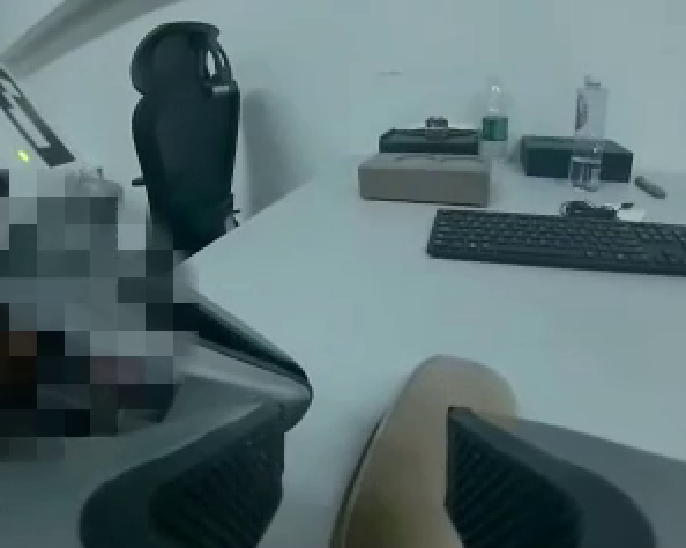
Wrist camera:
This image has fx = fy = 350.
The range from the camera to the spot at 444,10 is 27.2 inches.
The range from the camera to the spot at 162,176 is 27.2 inches.
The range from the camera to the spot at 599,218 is 18.0 inches.
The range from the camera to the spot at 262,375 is 5.4 inches.
